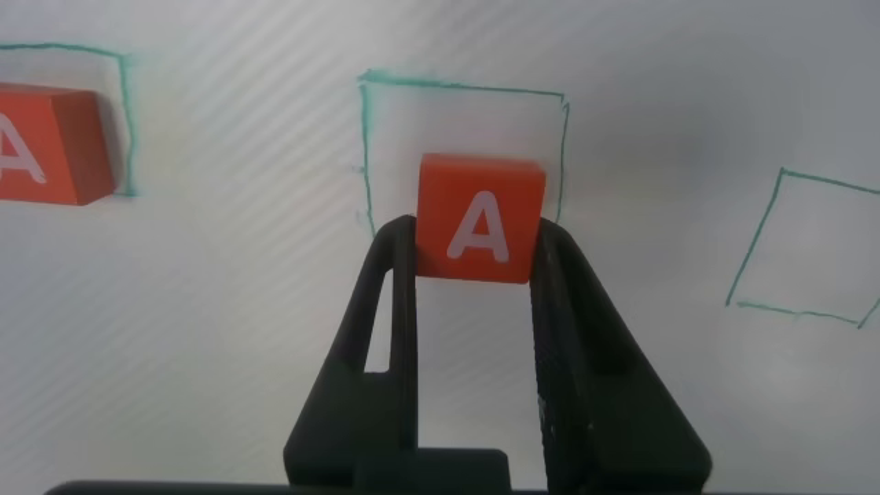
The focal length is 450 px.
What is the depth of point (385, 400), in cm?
7.3
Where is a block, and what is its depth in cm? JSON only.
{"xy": [481, 191], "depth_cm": 10.5}
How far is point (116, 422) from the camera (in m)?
0.172
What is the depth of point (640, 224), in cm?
13.6
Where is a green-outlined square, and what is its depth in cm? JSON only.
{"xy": [787, 173], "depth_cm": 12.9}
